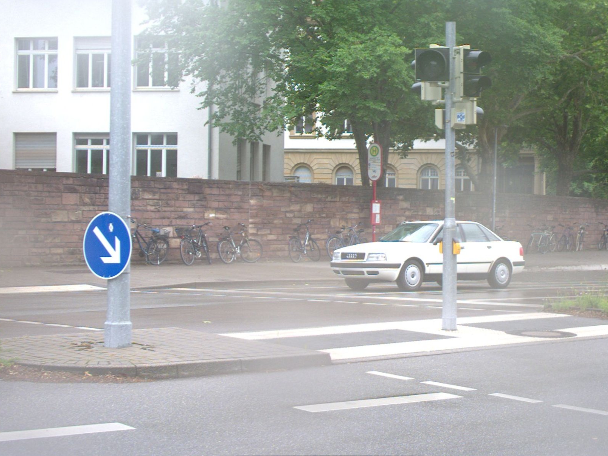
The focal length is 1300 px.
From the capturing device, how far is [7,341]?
12.1m

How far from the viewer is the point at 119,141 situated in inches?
1886

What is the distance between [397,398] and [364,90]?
25.8 meters

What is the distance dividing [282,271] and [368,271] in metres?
6.43

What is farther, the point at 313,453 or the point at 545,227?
the point at 545,227

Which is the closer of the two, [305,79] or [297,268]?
[297,268]

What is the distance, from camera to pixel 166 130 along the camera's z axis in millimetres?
47063

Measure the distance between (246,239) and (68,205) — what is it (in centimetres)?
621

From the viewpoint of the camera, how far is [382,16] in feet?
120

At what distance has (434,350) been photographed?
1287 centimetres

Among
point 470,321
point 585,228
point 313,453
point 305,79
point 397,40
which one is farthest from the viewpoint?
point 585,228

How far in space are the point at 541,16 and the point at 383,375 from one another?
28652 mm

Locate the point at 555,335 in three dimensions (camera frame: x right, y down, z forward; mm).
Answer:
(2817, 1201, 14570)

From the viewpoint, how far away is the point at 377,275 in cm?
2476

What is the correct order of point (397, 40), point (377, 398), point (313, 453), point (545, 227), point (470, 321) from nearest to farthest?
point (313, 453) < point (377, 398) < point (470, 321) < point (397, 40) < point (545, 227)

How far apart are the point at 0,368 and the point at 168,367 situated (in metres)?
1.47

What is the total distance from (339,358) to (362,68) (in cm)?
2373

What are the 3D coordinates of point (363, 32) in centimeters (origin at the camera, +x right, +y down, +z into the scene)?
(167, -547, 3657)

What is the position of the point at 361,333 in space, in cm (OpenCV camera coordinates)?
(63, 115, 1428)

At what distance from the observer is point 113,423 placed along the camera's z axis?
8.55 meters

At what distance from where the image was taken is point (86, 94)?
156ft

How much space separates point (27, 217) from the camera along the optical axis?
3025cm

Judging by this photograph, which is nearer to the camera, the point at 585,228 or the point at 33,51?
the point at 33,51
